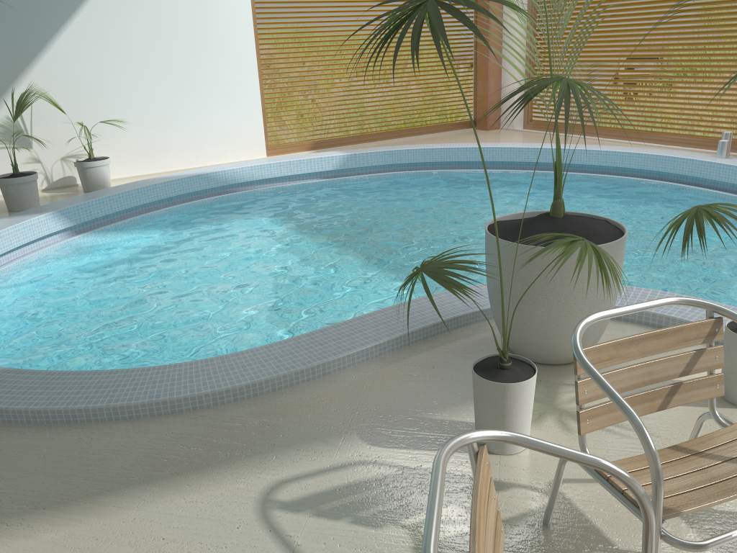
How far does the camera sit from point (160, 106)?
8.37 meters

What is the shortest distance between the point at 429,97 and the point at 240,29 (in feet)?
26.8

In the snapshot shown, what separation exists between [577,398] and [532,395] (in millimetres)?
591

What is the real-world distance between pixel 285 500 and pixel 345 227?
4.53 metres

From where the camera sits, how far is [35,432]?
9.13ft

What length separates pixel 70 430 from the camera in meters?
2.78

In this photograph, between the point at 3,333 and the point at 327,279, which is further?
the point at 327,279

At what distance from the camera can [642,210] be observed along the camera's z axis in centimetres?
668

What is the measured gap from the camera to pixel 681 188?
24.7ft

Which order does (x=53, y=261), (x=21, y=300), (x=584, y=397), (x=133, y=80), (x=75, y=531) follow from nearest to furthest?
(x=584, y=397)
(x=75, y=531)
(x=21, y=300)
(x=53, y=261)
(x=133, y=80)

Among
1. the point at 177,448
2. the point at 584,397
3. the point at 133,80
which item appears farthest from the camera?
the point at 133,80

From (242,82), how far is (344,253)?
14.0 feet

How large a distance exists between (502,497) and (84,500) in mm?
1516

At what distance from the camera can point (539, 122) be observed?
11074mm

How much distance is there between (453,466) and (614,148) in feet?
22.9

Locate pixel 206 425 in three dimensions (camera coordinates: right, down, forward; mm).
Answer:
(-704, 648, 2767)

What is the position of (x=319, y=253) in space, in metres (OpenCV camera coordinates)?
(-0.45, -0.21, 5.84)

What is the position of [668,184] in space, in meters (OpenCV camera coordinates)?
(3.63, -1.11, 7.73)

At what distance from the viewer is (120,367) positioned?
153 inches

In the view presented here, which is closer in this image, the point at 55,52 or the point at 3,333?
the point at 3,333

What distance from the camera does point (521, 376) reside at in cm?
240

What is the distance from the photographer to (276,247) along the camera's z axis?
6.07 metres

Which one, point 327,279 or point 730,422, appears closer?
point 730,422
